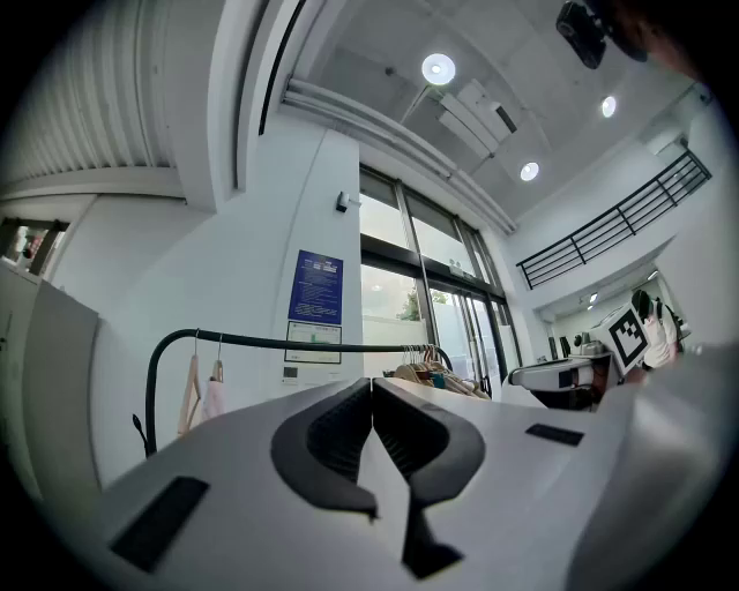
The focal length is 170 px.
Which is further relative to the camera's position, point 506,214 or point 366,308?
point 506,214

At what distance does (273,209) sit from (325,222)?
0.38m

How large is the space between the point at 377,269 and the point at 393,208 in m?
1.33

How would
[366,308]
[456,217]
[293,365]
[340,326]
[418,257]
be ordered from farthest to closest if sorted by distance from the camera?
[456,217] > [418,257] > [366,308] > [340,326] > [293,365]

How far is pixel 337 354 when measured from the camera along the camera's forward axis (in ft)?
2.97

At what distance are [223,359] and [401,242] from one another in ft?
7.21

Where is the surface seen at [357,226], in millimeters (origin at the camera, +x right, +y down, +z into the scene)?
(-97, -562, 1373)

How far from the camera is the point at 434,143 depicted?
2.81 meters

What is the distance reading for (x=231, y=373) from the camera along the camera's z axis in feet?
2.05

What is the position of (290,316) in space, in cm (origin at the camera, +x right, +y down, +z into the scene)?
(-41.1, 11.3, 86.2)

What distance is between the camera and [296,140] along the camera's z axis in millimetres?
1508

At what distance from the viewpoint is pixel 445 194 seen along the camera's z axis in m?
3.27

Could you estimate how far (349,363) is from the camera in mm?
919

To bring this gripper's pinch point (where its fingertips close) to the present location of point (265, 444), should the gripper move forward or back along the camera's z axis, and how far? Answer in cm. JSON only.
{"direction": "back", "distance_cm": 6.6}

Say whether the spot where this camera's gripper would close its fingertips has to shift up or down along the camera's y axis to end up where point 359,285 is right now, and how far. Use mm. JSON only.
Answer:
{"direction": "up", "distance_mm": 117}

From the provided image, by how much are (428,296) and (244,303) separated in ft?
5.57

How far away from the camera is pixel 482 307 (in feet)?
8.85

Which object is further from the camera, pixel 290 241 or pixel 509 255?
pixel 509 255

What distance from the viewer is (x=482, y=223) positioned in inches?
159.72

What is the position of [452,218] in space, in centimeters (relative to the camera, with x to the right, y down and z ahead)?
(197.4, -183.0, 374.2)

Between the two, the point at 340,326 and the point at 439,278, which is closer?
the point at 340,326

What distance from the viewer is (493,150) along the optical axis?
2.70 metres

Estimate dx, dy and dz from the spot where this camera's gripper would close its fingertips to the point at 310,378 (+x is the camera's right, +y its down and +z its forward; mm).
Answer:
(-299, 356, 679)

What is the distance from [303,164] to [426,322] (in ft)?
6.69

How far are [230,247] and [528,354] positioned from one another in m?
4.80

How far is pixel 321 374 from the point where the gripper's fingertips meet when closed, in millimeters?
833

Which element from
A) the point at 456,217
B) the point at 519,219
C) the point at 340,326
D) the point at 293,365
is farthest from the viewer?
the point at 519,219
